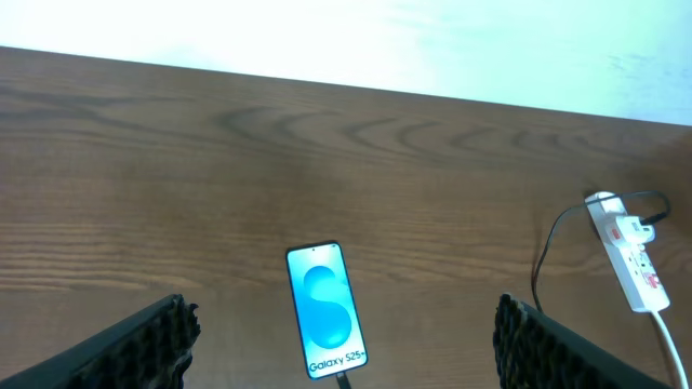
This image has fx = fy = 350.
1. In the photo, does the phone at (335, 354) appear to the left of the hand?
Yes.
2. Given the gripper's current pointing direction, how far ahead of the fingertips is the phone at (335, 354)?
22.1 cm.
